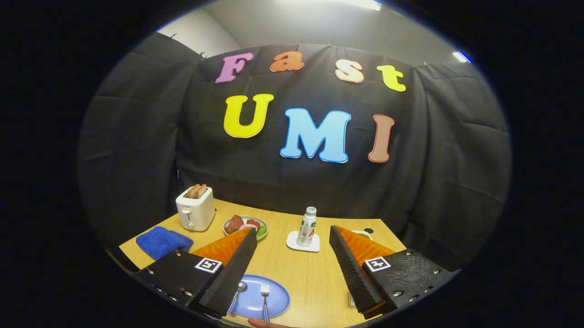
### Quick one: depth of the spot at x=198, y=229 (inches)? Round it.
Depth: 18 in.

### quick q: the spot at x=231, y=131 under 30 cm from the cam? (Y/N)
N.

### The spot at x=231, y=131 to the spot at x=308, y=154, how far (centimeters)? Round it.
44 cm

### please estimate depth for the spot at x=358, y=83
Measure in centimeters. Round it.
Depth: 62 cm.

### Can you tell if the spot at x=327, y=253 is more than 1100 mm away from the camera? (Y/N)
N.

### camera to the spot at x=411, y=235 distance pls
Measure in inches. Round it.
The camera is 24 in from the spot at x=411, y=235.

